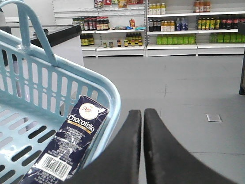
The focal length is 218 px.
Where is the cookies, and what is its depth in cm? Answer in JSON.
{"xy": [67, 146], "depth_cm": 23.6}
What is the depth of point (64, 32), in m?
1.570
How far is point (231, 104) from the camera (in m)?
2.104
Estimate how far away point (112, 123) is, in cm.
26.8
